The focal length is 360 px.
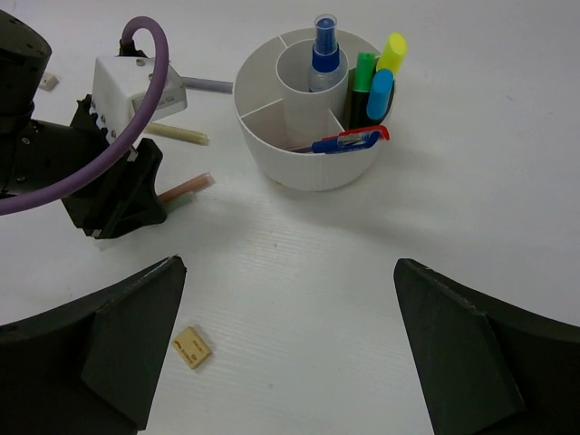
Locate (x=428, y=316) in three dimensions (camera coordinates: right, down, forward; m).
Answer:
(0.045, 0.032, 0.112)

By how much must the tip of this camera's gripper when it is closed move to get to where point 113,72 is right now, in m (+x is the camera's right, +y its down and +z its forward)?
(-0.117, -0.118, 0.090)

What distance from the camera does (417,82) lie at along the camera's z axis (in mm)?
430

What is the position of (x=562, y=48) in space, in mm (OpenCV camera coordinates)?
(335, -204, 430)

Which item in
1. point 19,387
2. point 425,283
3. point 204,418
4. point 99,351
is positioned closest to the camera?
point 19,387

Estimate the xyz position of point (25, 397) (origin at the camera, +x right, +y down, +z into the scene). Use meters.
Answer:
(-0.047, 0.032, 0.063)

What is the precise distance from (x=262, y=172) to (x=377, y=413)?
261 mm

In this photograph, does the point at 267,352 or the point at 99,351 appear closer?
the point at 99,351

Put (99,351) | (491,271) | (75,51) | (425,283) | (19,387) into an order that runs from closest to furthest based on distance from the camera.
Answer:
(19,387)
(99,351)
(425,283)
(491,271)
(75,51)

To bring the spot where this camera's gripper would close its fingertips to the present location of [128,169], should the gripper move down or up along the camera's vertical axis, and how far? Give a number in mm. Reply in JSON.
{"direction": "up", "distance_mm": 58}

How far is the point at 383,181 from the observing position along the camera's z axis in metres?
0.385

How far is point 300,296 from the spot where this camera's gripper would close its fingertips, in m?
0.205

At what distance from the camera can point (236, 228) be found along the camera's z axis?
37.8 cm

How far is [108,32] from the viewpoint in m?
0.512

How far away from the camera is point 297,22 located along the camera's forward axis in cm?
48.6

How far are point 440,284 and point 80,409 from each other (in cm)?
10.0

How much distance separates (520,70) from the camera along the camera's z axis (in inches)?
16.69

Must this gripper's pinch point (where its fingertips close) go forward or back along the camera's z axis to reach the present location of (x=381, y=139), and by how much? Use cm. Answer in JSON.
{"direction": "forward", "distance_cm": 11.5}

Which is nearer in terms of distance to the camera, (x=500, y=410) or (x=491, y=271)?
(x=500, y=410)

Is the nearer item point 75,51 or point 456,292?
point 456,292

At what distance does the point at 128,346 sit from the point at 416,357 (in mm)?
94

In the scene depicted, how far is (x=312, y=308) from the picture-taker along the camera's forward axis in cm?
34.0

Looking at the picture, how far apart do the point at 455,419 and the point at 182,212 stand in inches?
13.46

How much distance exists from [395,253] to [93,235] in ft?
0.919

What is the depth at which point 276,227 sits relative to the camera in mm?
375

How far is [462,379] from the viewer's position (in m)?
0.091

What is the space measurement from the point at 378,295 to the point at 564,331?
0.276 metres
